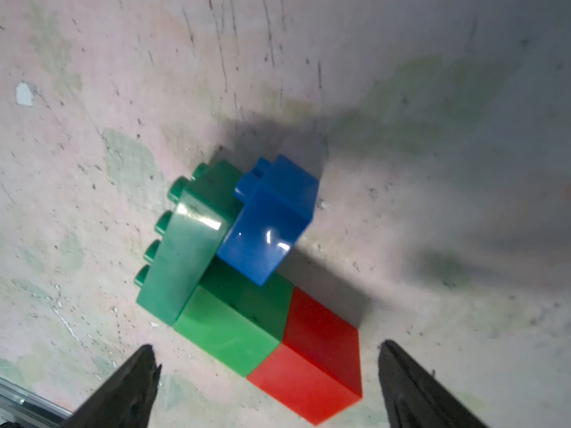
- the red square brick seen at 309,375 lateral side relative to the gripper: right
- the green square brick seen at 232,318 fingertip range (m): 0.017
- Vertical gripper aim correction toward the red square brick seen at 309,375 (wrist cam): down
